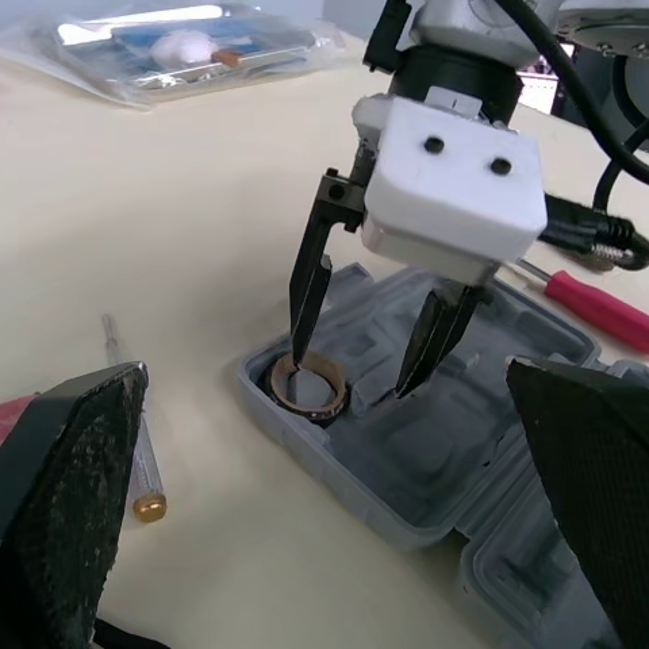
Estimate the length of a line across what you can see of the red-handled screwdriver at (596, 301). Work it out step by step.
True size ≈ 2.3 cm
Edges: (587, 321), (603, 290)
Size in pixels = sqrt((603 - 587)^2 + (321 - 290)^2) = 35 px
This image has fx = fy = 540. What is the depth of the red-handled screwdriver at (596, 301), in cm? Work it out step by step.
Depth = focal length * true size / size in pixels = 540 * 2.3 / 35 = 35.5 cm
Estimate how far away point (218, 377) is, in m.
0.258
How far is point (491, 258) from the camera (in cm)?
13.6
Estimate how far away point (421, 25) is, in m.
0.184
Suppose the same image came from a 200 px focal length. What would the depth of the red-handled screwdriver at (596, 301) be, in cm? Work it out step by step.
Depth = focal length * true size / size in pixels = 200 * 2.3 / 35 = 13.1 cm
